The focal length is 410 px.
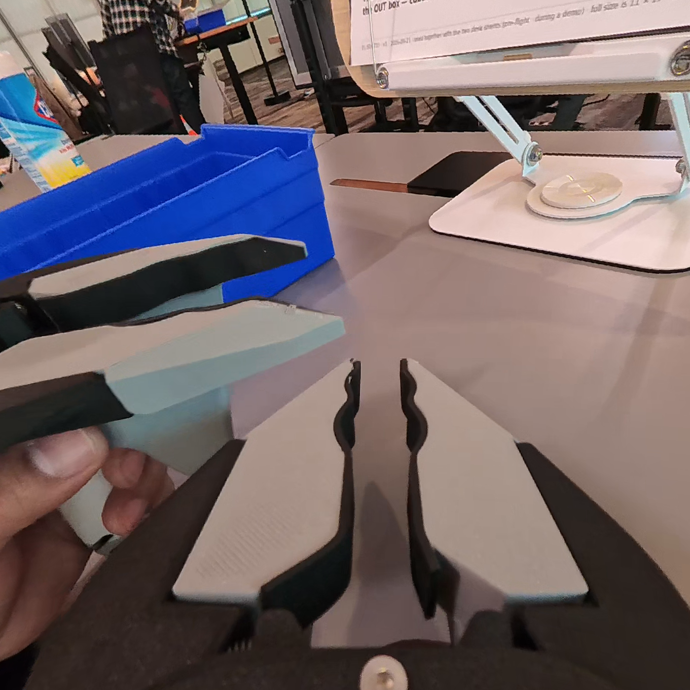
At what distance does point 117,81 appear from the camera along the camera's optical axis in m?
2.167

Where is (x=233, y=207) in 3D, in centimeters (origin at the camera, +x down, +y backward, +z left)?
(-9.4, -32.2, 7.8)

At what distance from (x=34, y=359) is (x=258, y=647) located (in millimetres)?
102

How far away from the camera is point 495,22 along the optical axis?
0.248m

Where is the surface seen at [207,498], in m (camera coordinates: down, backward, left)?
(0.031, -0.079, 0.026)

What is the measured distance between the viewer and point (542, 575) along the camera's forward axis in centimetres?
5.9

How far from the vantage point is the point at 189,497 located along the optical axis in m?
0.079

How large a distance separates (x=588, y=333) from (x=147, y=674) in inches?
10.09

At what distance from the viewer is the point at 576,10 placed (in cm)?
21.4

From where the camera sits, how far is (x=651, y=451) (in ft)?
0.548

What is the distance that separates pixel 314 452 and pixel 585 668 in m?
0.061

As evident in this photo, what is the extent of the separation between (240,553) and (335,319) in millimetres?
75

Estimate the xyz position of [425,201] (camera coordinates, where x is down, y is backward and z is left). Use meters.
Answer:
(-0.144, -0.449, -0.087)

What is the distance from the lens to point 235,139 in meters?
0.447

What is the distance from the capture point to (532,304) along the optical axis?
0.270 metres

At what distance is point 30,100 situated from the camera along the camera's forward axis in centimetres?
71.1
